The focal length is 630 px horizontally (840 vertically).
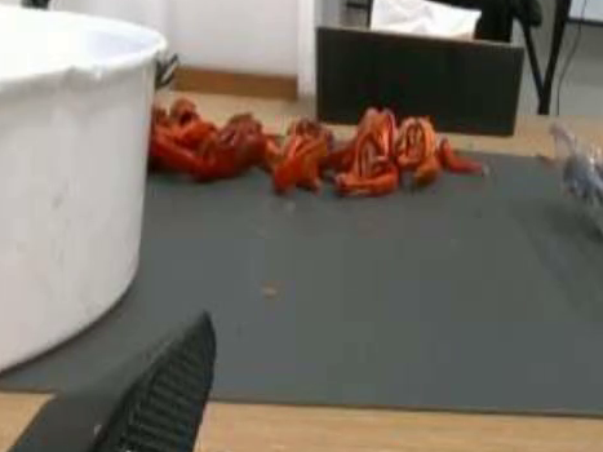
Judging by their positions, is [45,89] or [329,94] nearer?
[45,89]

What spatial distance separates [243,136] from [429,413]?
299 millimetres

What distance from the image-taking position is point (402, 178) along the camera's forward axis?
51.3 centimetres

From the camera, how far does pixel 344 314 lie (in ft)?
1.018

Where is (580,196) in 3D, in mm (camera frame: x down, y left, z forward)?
(-17, -208, 443)

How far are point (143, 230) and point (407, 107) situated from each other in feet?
1.219

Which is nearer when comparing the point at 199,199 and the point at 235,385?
the point at 235,385

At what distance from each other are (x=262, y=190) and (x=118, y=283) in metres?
0.177

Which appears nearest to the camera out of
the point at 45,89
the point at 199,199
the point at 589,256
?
the point at 45,89

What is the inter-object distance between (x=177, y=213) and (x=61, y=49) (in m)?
0.096

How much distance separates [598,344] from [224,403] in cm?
17.5

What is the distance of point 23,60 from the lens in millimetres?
403

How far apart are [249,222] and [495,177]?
0.760 feet

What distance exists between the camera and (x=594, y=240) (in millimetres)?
401

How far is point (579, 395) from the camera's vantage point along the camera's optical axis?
24.5cm

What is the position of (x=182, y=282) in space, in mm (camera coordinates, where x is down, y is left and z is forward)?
(22, 59, 337)

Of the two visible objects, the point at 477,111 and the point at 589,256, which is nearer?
the point at 589,256

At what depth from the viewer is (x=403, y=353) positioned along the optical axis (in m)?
0.278

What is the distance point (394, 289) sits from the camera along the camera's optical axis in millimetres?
334

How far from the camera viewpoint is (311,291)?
1.083 ft

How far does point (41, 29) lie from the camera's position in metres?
0.403

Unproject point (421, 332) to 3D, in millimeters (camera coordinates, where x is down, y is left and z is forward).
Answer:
(38, -58, 295)

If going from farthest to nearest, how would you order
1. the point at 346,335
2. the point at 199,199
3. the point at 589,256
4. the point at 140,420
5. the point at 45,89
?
the point at 199,199 > the point at 589,256 > the point at 346,335 > the point at 45,89 > the point at 140,420
